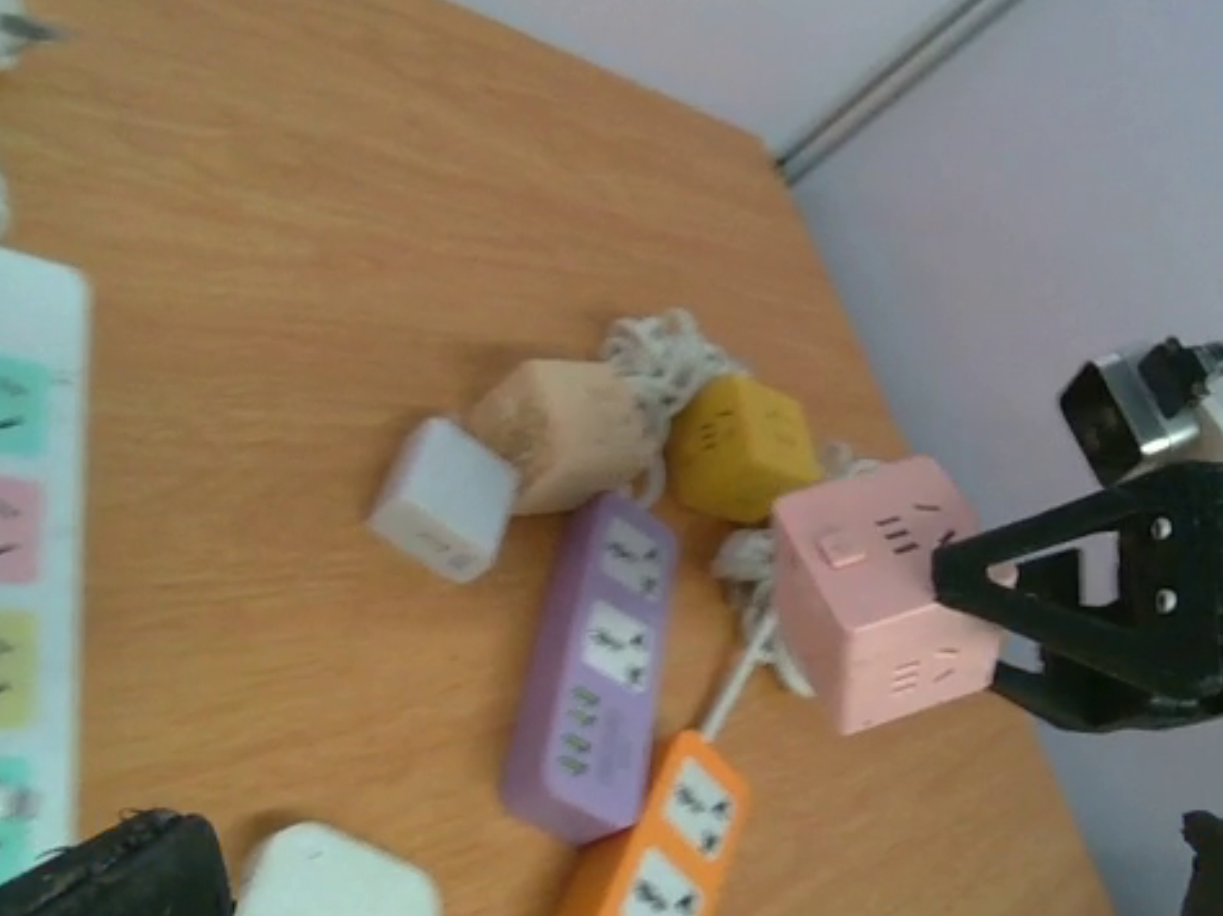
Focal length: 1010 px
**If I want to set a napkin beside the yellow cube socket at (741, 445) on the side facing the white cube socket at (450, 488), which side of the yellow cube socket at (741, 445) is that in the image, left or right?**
left

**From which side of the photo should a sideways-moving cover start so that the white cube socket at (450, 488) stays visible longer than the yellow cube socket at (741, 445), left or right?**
right

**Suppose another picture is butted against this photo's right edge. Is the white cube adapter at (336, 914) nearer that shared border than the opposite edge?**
no

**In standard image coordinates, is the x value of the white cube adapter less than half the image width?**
yes

